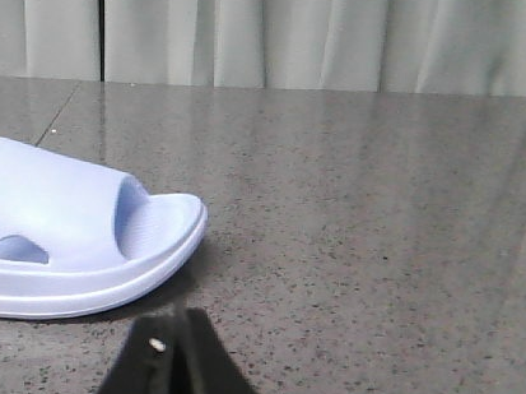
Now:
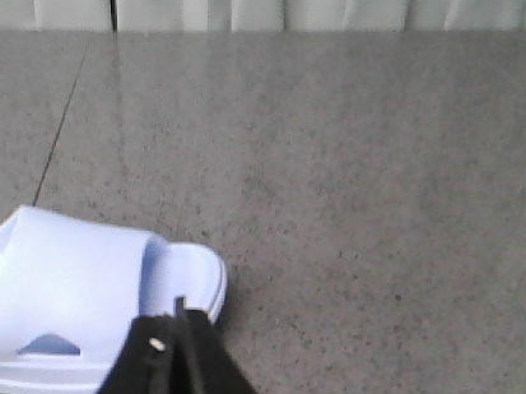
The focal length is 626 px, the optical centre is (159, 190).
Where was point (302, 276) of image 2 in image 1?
[285, 240]
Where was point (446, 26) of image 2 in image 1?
[417, 90]
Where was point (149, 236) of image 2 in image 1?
[127, 176]
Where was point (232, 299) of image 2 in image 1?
[212, 252]
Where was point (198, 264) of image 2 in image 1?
[178, 207]
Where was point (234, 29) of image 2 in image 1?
[217, 85]
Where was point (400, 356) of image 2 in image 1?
[391, 299]
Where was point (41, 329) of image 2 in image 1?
[6, 230]
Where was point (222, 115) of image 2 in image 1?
[204, 134]
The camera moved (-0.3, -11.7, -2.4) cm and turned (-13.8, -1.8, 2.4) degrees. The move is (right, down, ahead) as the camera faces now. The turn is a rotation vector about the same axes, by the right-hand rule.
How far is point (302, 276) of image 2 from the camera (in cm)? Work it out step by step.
In image 1: (285, 240)
Lens distortion: small
Without the rotation = (285, 240) rotated by (13.8, 1.8, -2.4) degrees = (306, 82)
Shift in y = 82 - 276 = -194 px
Pixels from centre = 82 - 190 = -108 px
Depth = (focal length * move down - pixels from centre * move ahead) / shift = (626 * (-11.7) - (-108) * (-2.4)) / (-194) = (-7324.2 - 259.2) / (-194) = -7583.4 / (-194) = 39.1 cm
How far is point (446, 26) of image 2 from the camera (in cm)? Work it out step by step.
In image 1: (417, 90)
Lens distortion: small
Without the rotation = (417, 90) rotated by (13.8, 1.8, -2.4) degrees = (453, -89)
Shift in y = -89 - 26 = -115 px
Pixels from centre = -89 - 190 = -279 px
Depth = (focal length * move down - pixels from centre * move ahead) / shift = (626 * (-11.7) - (-279) * (-2.4)) / (-115) = (-7324.2 - 669.6) / (-115) = -7993.8 / (-115) = 69.5 cm
